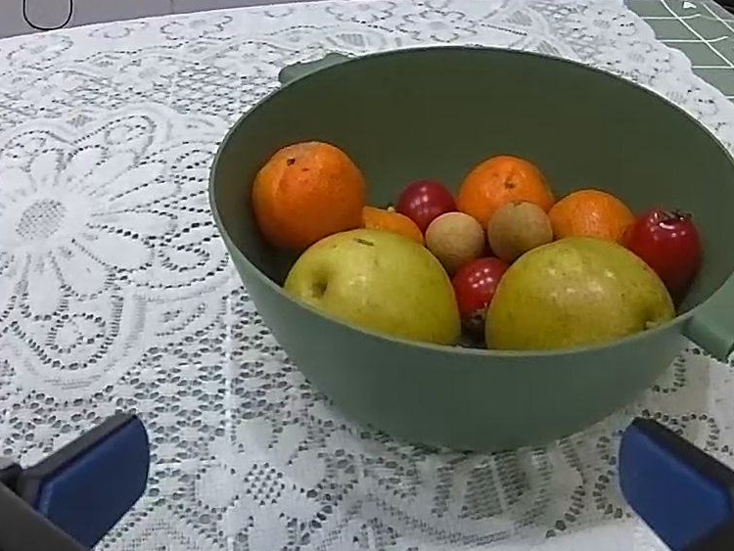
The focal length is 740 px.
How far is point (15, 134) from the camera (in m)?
0.453
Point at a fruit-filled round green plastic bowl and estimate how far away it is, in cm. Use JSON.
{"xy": [410, 113], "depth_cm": 34.3}
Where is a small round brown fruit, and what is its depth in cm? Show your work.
Pixel: (514, 223)
Edges: (489, 244), (545, 213)
Size in pixels = sqrt((545 - 489)^2 + (244 - 213)^2) = 64 px
True size ≈ 2.7 cm
Distance from the camera = focal length * true size / size in pixels = 740 * 2.7 / 64 = 31.2 cm
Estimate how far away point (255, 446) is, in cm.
26.4
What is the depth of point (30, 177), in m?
0.406
